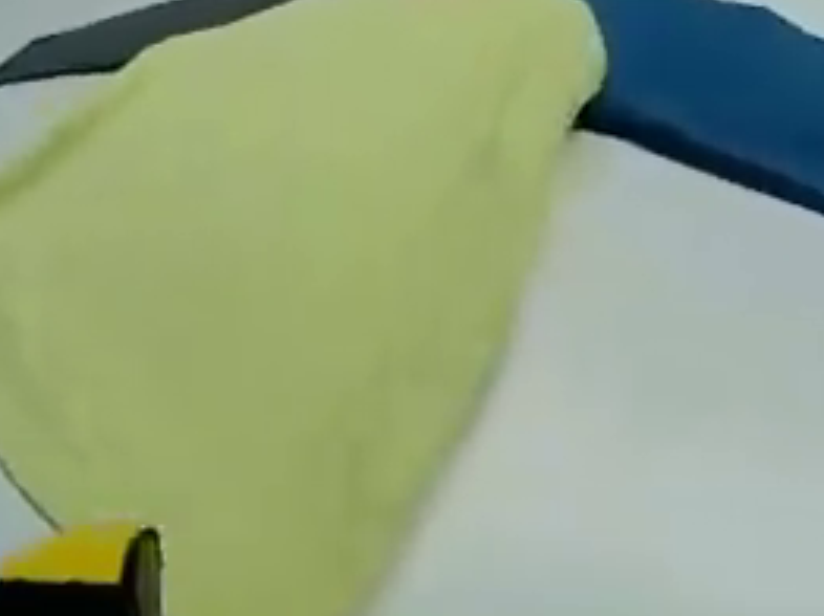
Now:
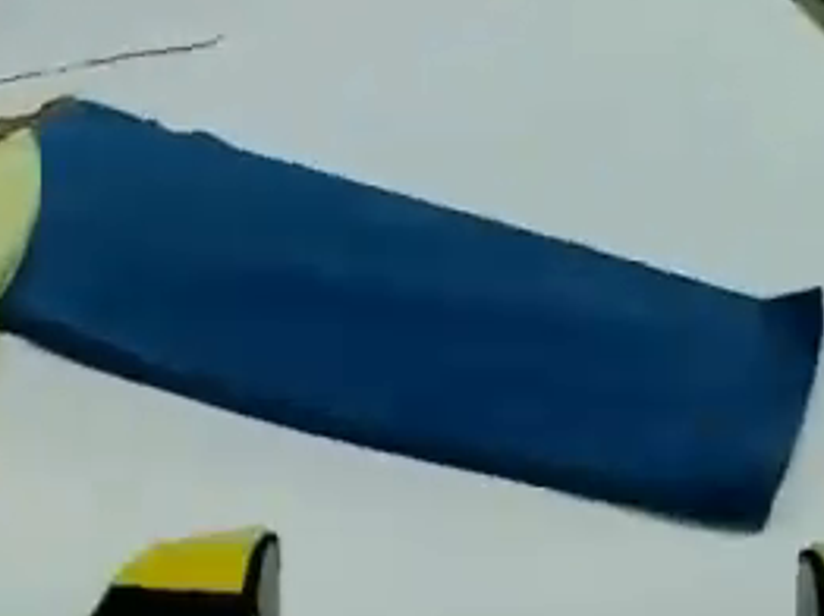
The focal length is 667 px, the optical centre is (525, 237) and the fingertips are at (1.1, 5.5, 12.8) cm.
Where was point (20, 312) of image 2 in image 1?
[625, 120]
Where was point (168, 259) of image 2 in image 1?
[780, 104]
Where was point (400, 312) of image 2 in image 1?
out of view
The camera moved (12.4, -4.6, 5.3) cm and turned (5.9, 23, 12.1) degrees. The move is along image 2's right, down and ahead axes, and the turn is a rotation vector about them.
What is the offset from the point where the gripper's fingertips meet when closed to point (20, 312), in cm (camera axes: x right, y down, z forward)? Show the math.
Match in image 1: (625, 120)
Lens distortion: too large to triangulate
Depth by eye ≈ 20.5 cm
Right of the camera ≈ -19.8 cm
Down from the camera ≈ 2.9 cm
Offset = (right, down, depth) - fingertips = (-19.8, 2.9, 20.5) - (1.1, 5.5, 12.8) = (-20.9, -2.6, 7.7) cm
Between the fingers? no
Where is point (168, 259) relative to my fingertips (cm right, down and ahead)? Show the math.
Match in image 1: (780, 104)
Lens distortion: too large to triangulate
Depth by eye ≈ 23.3 cm
Right of the camera ≈ -13.9 cm
Down from the camera ≈ 0.8 cm
Offset = (right, down, depth) - fingertips = (-13.9, 0.8, 23.3) - (1.1, 5.5, 12.8) = (-15.0, -4.7, 10.5) cm
Between the fingers? no
